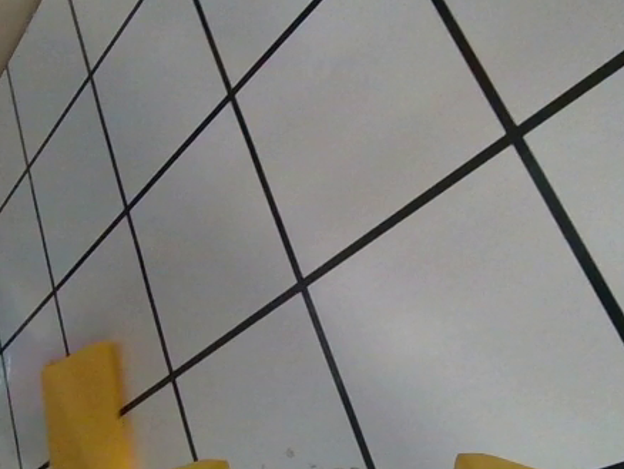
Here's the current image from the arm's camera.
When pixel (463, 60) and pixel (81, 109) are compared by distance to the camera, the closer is pixel (463, 60).
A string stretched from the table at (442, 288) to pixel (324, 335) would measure 5.5 cm.
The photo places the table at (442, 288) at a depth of 18.8 cm.
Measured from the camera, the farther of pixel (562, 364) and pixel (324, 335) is pixel (324, 335).
